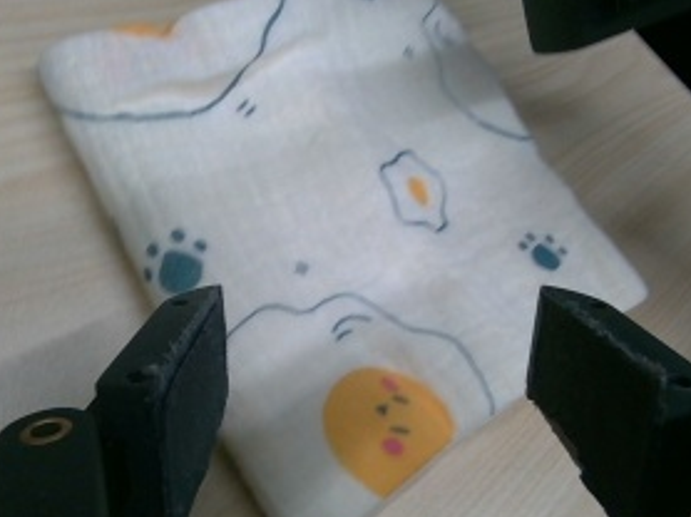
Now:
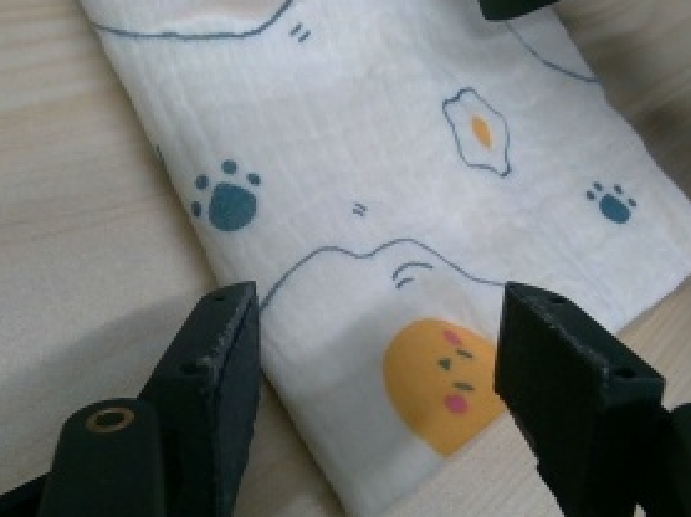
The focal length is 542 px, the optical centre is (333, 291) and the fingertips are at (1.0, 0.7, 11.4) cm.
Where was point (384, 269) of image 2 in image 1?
[324, 323]
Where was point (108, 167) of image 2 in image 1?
[67, 237]
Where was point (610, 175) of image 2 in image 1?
[542, 226]
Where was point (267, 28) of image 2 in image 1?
[215, 106]
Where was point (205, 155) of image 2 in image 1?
[155, 225]
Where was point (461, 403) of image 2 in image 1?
[397, 446]
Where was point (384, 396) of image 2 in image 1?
[323, 442]
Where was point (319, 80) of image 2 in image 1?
[263, 151]
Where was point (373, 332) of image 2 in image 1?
[313, 383]
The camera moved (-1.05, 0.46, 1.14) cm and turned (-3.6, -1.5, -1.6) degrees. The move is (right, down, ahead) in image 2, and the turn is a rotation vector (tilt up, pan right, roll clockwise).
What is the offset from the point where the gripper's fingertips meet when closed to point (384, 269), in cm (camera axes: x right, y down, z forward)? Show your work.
In image 1: (324, 323)
Lens distortion: small
Without the rotation = (324, 323) rotated by (3.6, 1.5, 1.6) degrees = (338, 289)
Parallax in x = 338 - 384 = -46 px
Pixels from centre = 338 - 333 = 5 px
Depth = (focal length * move right - pixels from centre * move ahead) / parallax = (542 * (-1.05) - 5 * 1.14) / (-46) = (-569.1 - 5.7) / (-46) = -574.8 / (-46) = 12.5 cm
Right of the camera = (x - centre x) * depth / focal length = (384 - 333) * 12.5 / 542 = 1.2 cm
Down from the camera = (y - centre y) * depth / focal length = (269 - 291) * 12.5 / 542 = -0.5 cm
From the fingertips = (right, down, depth) - fingertips = (1.2, -0.5, 12.5) - (1.0, 0.7, 11.4) = (0.2, -1.2, 1.1) cm
Between the fingers? maybe
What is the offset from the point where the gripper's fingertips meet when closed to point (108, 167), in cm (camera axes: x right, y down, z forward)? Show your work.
In image 1: (67, 237)
Lens distortion: small
Without the rotation = (67, 237) rotated by (3.6, 1.5, 1.6) degrees = (84, 196)
Parallax in y = 196 - 167 = 29 px
Pixels from centre = 196 - 291 = -95 px
Depth = (focal length * move down - pixels from centre * move ahead) / parallax = (542 * 0.46 - (-95) * 1.14) / 29 = (249.32 - (-108.3)) / 29 = 357.62 / 29 = 12.3 cm
Right of the camera = (x - centre x) * depth / focal length = (108 - 333) * 12.3 / 542 = -5.1 cm
Down from the camera = (y - centre y) * depth / focal length = (167 - 291) * 12.3 / 542 = -2.8 cm
From the fingertips = (right, down, depth) - fingertips = (-5.1, -2.8, 12.3) - (1.0, 0.7, 11.4) = (-6.1, -3.5, 0.9) cm
Between the fingers? no
